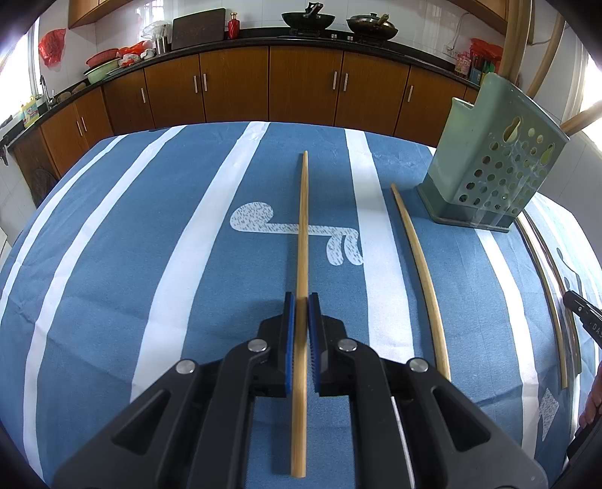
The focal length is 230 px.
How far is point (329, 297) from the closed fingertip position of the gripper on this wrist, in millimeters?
19

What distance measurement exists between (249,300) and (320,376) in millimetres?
77

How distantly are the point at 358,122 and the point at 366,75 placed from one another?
0.306 metres

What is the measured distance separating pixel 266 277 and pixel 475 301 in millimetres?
156

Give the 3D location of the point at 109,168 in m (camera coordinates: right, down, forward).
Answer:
(-0.259, -0.105, 0.220)

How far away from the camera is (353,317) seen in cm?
12.9

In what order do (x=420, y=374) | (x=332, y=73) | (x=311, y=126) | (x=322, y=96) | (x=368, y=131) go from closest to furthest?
(x=420, y=374)
(x=311, y=126)
(x=332, y=73)
(x=322, y=96)
(x=368, y=131)

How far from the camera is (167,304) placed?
4.88 inches

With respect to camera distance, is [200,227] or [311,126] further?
[311,126]

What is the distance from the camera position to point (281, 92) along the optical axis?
105.8cm

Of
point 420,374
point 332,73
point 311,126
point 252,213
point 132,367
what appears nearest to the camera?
point 420,374

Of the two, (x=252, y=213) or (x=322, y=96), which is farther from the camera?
(x=322, y=96)

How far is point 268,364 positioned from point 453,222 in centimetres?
20.4

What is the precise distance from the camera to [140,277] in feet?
0.437

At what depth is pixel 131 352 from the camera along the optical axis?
10.0 centimetres

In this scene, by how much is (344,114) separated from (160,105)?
1.123m

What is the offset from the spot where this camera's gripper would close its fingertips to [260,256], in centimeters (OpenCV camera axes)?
(-2.6, -2.8, 2.2)

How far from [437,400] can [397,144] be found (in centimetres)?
31.2

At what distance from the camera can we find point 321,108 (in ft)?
3.725

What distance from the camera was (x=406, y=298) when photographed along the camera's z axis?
5.43 inches

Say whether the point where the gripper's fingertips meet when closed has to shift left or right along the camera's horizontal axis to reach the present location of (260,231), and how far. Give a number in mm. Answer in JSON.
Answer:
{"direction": "left", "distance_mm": 29}

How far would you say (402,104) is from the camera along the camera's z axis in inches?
42.13

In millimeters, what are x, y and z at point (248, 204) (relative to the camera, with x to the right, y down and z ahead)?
(-42, -34, 184)

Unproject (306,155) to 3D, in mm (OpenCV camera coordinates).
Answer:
(6, -96, 233)

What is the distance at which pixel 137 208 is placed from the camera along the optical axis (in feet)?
0.574

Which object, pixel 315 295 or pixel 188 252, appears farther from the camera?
pixel 188 252

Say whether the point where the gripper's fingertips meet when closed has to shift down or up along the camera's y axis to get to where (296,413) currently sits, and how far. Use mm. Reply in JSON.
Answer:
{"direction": "down", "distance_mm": 46}
